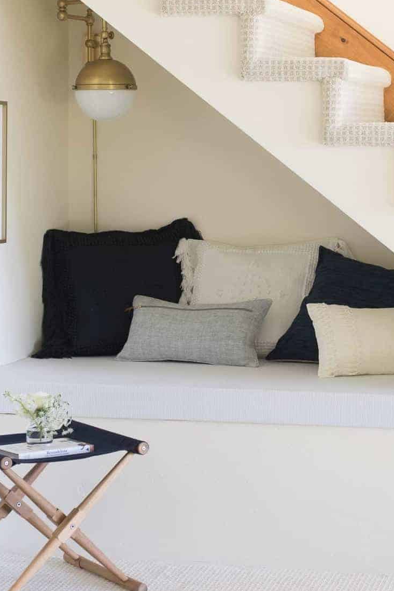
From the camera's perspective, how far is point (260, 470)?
3853 millimetres

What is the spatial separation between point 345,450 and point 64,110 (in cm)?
203

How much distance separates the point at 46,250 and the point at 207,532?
1.40 metres

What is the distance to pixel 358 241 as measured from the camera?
4.78 metres

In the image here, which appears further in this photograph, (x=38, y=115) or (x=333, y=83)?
(x=38, y=115)

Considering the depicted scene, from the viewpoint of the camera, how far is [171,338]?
4366mm

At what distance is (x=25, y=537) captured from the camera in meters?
4.05

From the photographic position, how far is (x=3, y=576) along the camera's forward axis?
384 cm

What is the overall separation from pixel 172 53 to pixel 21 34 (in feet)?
2.93

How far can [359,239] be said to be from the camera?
15.7ft

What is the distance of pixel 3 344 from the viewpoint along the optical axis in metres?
4.33

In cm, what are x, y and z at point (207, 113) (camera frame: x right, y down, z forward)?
(4, -77, 484)

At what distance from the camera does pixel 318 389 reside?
3.85 m

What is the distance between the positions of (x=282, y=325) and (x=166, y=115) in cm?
105

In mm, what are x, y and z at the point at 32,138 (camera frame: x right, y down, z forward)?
(-656, -626, 4583)

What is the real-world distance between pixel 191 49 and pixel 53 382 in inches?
48.6

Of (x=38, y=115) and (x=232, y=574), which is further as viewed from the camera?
(x=38, y=115)

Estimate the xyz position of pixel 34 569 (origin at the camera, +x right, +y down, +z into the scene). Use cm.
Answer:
(-50, 84, 355)

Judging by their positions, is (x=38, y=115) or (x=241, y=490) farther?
(x=38, y=115)

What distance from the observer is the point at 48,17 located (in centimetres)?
470

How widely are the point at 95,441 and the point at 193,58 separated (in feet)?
4.22
